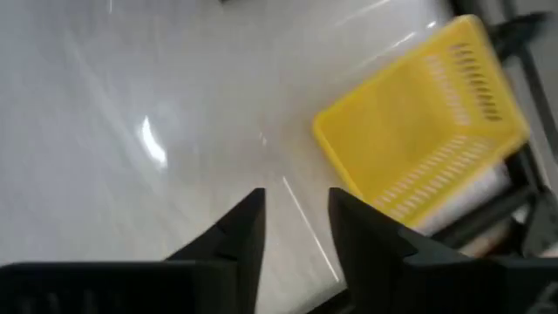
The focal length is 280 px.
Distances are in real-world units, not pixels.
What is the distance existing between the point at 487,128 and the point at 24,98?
1.285 feet

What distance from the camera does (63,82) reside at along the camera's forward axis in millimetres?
219

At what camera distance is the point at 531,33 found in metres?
0.297

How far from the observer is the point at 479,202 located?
31.0 cm

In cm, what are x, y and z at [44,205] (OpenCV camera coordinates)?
(-18.6, 3.9, 22.4)

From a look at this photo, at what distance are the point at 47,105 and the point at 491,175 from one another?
0.431 m

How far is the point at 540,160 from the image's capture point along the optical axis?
1.044ft

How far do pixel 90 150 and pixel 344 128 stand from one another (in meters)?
0.220

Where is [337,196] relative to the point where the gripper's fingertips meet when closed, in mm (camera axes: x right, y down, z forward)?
(10, -5, -13)

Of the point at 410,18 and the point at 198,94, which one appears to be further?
the point at 410,18

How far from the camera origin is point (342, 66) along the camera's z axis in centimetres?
26.5

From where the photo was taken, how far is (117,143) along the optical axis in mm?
231

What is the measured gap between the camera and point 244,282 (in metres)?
0.062

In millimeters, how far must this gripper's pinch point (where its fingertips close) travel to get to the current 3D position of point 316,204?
167

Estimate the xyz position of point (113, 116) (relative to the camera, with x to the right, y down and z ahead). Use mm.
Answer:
(-133, -33, 229)

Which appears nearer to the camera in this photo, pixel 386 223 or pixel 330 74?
pixel 386 223

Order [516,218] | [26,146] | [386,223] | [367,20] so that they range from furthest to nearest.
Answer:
[516,218]
[367,20]
[26,146]
[386,223]

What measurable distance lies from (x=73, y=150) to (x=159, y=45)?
0.357 feet

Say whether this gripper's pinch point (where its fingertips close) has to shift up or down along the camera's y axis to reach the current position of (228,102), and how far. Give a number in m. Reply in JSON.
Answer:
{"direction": "up", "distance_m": 0.066}

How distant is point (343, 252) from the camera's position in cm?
9.0

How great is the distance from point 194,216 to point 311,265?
122mm

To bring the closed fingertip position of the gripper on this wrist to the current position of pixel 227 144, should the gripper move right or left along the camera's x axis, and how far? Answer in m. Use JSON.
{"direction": "left", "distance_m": 0.055}

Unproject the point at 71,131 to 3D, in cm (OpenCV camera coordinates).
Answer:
(-16.4, -2.1, 22.3)

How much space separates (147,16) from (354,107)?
0.639ft

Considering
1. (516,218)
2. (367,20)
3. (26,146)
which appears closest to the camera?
(26,146)

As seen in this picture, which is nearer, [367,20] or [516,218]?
[367,20]

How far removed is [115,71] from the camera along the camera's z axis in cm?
22.7
